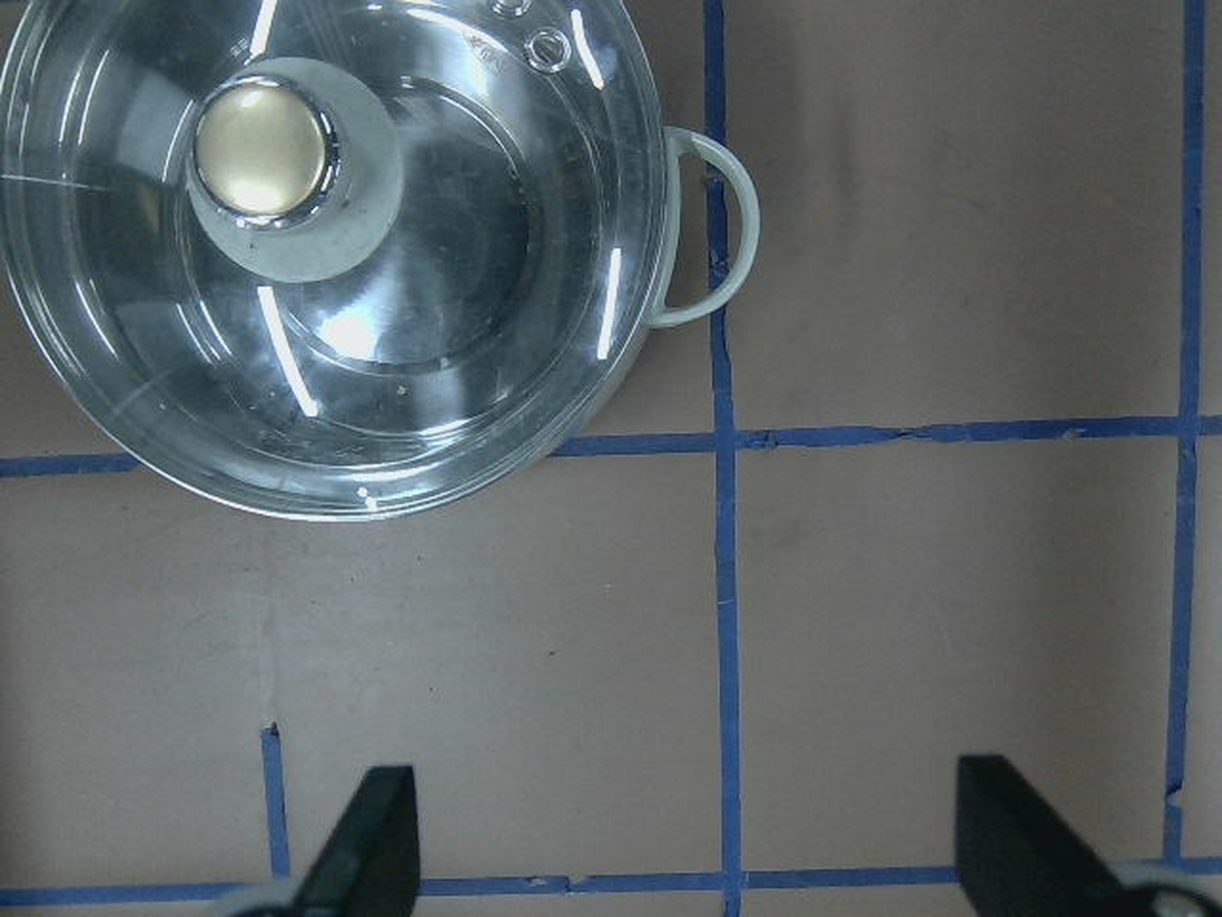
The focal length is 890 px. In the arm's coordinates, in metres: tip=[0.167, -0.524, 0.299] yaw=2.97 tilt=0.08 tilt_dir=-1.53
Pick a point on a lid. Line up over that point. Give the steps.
Lid: pixel (438, 325)
Going straight down, the gripper lands at: (650, 549)
Error right in the image ≈ -0.093 m
Error up in the image ≈ 0.112 m
Image right, in the arm's axes = (cos(yaw), sin(yaw)) = (cos(2.97), sin(2.97)) = (-0.985, 0.171)
Image up, in the arm's axes = (-sin(yaw), cos(yaw)) = (-0.171, -0.985)
Move = error right × image right + error up × image up = -0.093 × (-0.985, 0.171) + 0.112 × (-0.171, -0.985) = (0.072, -0.126) m
Target = tip + move = (0.167, -0.524) + (0.072, -0.126) = (0.239, -0.650) m
Distance to move = √(0.072² + (-0.126)²) = 0.145 m
Lined up to begin with (within 0.02 m)? 0.145 ≥ 0.02, so no
